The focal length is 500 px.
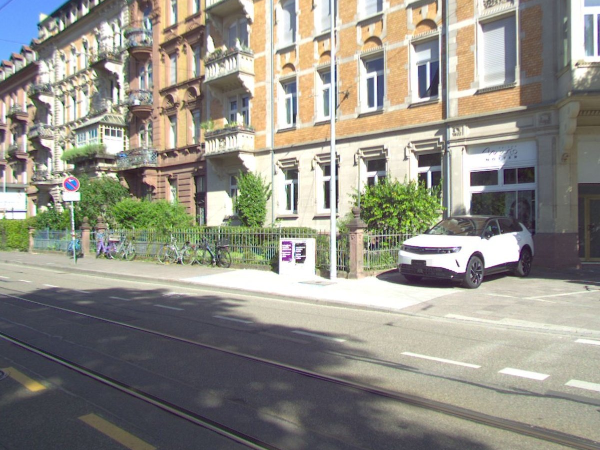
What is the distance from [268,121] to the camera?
79.3ft

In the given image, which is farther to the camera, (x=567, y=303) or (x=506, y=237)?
(x=506, y=237)

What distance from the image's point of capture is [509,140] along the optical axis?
16.1 metres

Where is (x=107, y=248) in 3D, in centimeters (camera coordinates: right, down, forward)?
(-816, 96, 2180)

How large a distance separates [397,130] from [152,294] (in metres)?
11.7

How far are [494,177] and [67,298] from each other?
642 inches

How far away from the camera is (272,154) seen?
79.1 feet

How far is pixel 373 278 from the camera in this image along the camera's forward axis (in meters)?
12.4

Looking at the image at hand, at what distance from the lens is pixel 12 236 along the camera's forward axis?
31704mm

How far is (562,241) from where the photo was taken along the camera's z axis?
14.8 metres

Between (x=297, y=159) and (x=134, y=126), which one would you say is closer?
(x=297, y=159)

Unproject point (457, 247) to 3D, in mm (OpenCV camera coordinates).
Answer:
(3523, 481, 11009)

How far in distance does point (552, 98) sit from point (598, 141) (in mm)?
1972

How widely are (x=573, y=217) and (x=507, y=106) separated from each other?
399 cm

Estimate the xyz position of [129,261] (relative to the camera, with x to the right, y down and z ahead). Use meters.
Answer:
(-6.79, 1.39, 20.40)

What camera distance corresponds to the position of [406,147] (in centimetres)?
1878

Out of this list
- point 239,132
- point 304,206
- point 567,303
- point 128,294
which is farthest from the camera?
point 239,132

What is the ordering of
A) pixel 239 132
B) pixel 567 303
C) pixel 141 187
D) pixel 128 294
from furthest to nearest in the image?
pixel 141 187 → pixel 239 132 → pixel 128 294 → pixel 567 303

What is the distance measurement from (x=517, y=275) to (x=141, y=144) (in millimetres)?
27449

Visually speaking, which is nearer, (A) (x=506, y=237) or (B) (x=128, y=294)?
(B) (x=128, y=294)

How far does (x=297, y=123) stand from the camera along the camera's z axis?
22.9 meters

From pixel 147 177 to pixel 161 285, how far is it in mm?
19154

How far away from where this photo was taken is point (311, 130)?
22.3 metres
